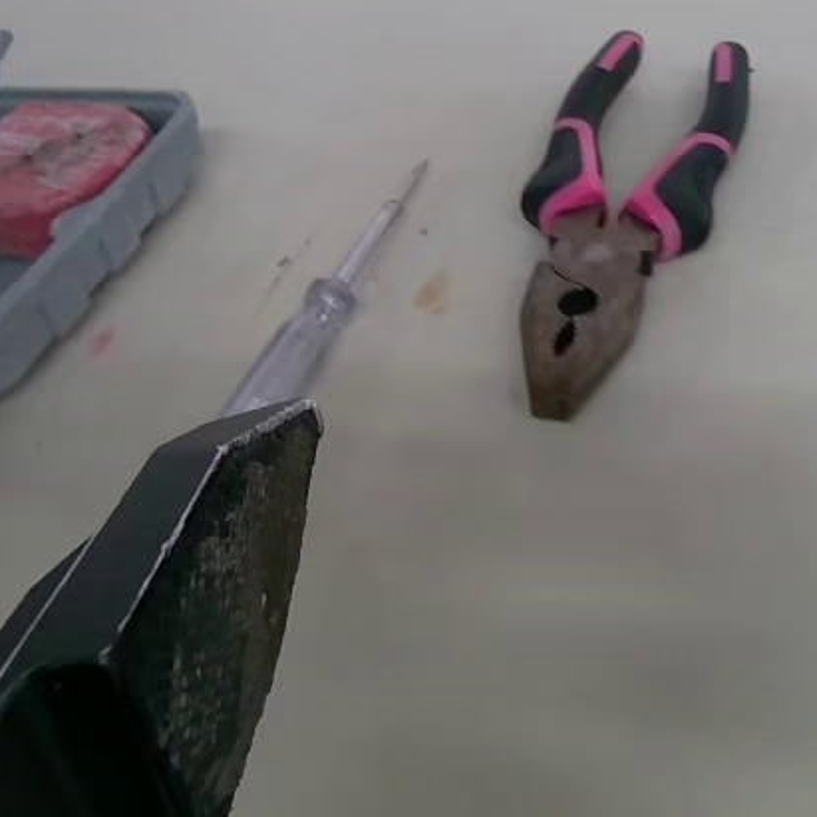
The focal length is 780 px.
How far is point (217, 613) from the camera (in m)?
0.07
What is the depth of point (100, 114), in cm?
23.5
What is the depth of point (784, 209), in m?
0.19
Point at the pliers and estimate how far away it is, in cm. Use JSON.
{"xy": [583, 299], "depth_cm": 17.2}
